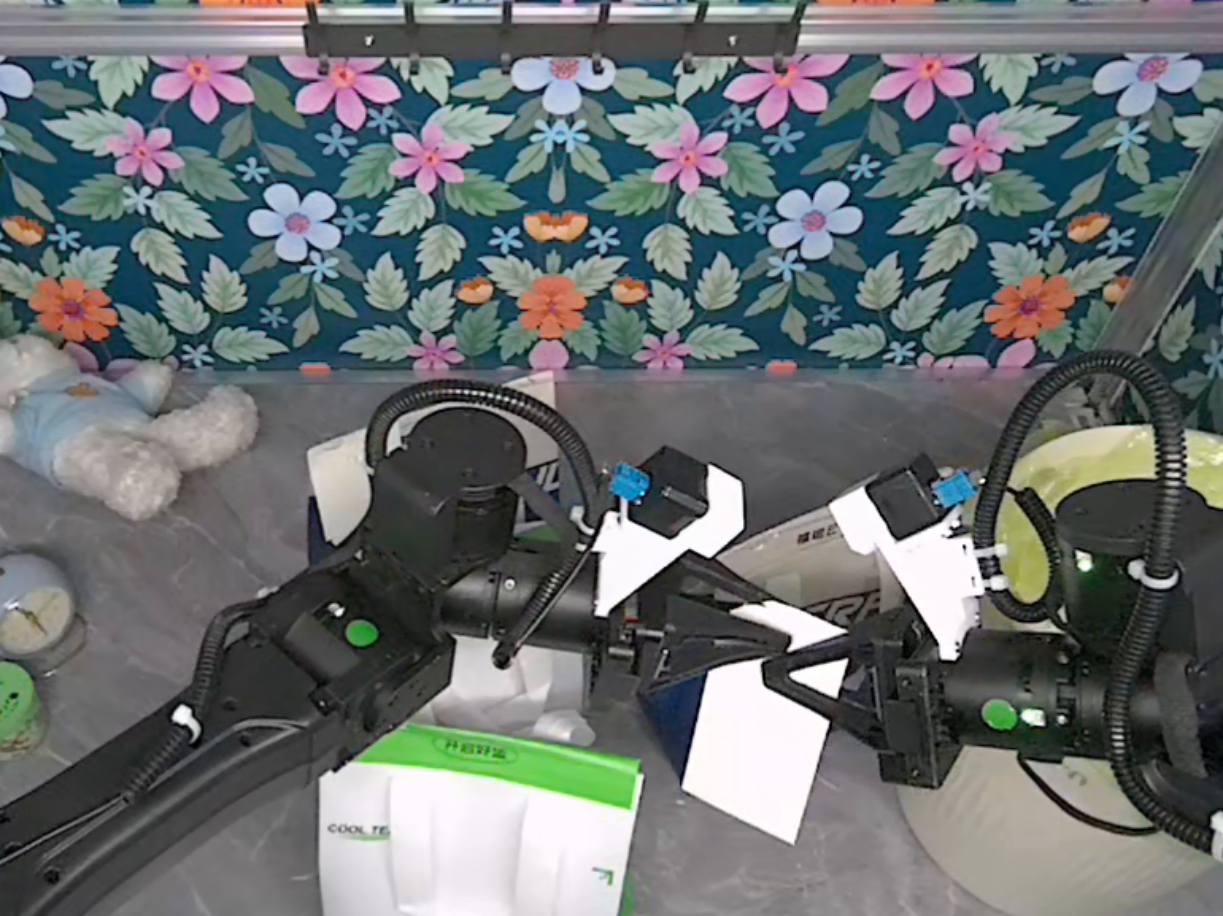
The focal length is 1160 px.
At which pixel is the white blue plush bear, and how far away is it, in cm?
(99, 432), 106.8 cm
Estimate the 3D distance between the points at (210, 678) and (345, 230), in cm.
70.4
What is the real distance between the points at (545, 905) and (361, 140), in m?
0.680
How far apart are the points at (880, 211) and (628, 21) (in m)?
0.332
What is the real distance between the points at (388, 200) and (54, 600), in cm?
47.1
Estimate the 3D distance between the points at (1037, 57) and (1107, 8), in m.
0.061
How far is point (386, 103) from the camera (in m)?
1.023
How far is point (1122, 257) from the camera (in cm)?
115.2
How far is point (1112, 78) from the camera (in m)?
1.004
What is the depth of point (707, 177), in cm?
108.5
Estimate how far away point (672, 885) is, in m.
0.894
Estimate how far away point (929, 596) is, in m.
0.548
